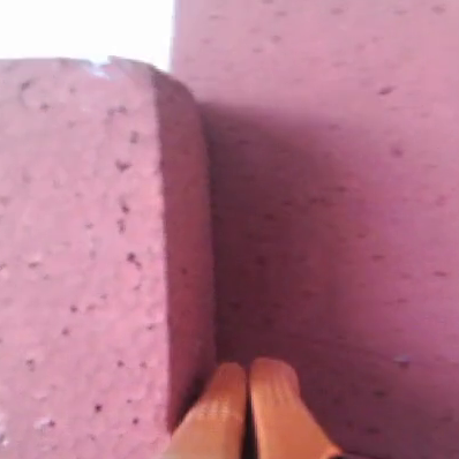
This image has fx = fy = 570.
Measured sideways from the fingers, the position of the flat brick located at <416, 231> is 0.04 m right.
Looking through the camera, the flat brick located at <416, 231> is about 0.14 m away.
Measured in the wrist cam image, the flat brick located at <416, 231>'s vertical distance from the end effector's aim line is 0.03 m up.
